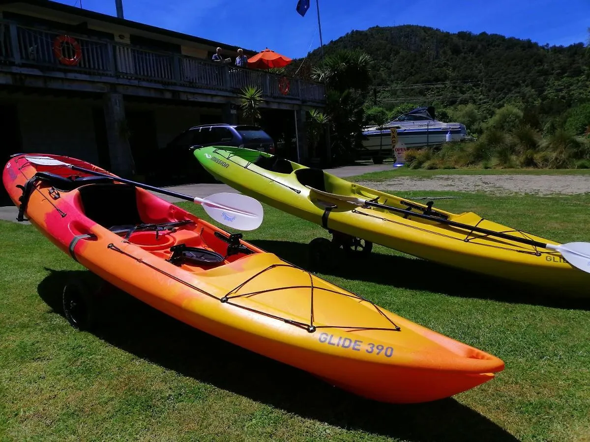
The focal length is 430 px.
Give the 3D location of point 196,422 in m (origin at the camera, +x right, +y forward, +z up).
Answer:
(-0.58, 2.54, -1.20)

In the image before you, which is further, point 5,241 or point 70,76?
point 70,76

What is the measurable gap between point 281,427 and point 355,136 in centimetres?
2291

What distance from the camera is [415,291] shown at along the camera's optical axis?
4.63 metres

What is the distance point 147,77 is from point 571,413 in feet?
42.1

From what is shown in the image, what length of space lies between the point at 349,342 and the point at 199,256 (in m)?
1.77

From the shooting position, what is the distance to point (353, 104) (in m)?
23.6

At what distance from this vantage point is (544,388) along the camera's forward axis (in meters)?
2.78

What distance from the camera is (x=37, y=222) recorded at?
4.22 metres

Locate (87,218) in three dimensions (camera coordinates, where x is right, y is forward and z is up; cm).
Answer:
(-192, 394, 3)

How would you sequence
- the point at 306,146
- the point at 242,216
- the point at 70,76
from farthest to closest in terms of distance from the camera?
the point at 306,146 > the point at 70,76 > the point at 242,216

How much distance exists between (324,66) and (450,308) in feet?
71.3

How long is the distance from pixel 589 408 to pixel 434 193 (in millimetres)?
9055

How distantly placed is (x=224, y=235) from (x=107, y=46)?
31.9 ft

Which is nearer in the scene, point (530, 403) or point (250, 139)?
point (530, 403)

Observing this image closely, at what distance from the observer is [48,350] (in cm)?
335

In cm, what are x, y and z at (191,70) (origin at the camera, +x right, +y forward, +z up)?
(-340, 1403, 496)

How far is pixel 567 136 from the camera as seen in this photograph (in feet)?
57.9

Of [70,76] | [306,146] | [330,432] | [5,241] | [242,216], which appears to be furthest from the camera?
[306,146]

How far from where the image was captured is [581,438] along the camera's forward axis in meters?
2.31

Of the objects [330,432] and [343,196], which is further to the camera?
[343,196]

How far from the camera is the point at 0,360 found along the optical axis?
3195 millimetres

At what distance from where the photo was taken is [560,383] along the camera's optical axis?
2.82 m
